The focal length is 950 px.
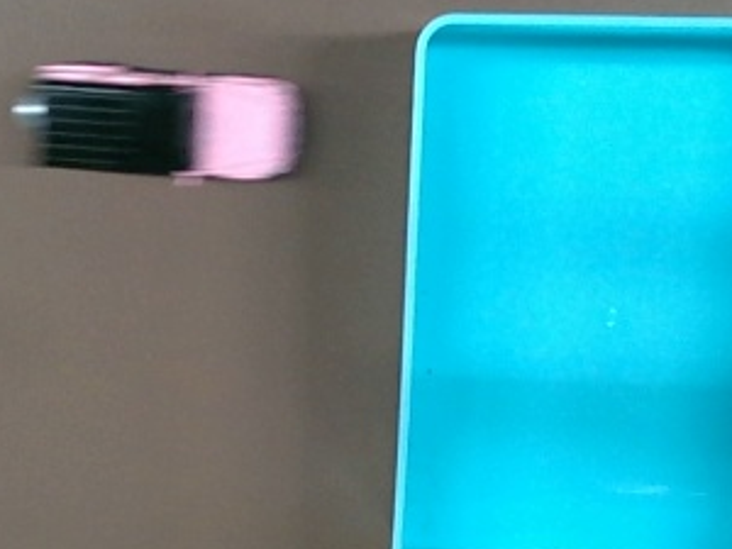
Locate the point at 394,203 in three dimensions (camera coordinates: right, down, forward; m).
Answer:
(0.014, -0.038, 0.510)

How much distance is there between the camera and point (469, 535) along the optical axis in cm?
55.7

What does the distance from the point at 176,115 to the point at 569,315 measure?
236 millimetres

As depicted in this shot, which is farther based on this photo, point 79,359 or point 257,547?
point 257,547

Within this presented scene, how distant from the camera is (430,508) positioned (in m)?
0.552

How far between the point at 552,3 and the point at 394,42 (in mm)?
82

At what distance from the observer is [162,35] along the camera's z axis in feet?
1.581

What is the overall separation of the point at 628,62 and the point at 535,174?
0.237 ft

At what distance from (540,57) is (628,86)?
1.87 inches

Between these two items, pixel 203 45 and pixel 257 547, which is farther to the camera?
pixel 257 547

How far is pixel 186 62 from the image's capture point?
486 mm

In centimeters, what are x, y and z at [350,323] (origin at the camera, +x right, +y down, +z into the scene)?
(-1.0, 2.7, 52.8)

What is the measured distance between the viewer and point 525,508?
1.814 feet

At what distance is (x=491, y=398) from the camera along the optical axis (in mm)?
534

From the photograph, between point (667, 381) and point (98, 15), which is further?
point (667, 381)

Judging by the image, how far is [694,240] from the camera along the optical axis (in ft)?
1.682

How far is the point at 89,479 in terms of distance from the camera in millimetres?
550

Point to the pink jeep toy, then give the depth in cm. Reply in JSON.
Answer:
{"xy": [157, 125], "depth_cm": 43.6}
